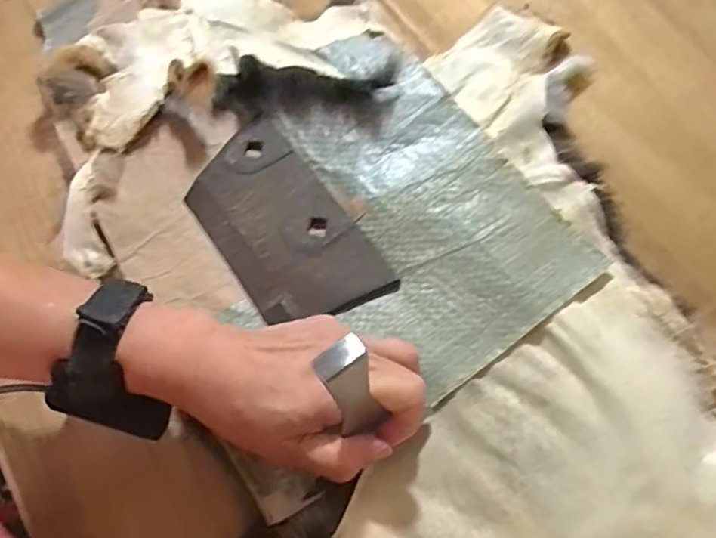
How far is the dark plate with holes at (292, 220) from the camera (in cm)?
43.5
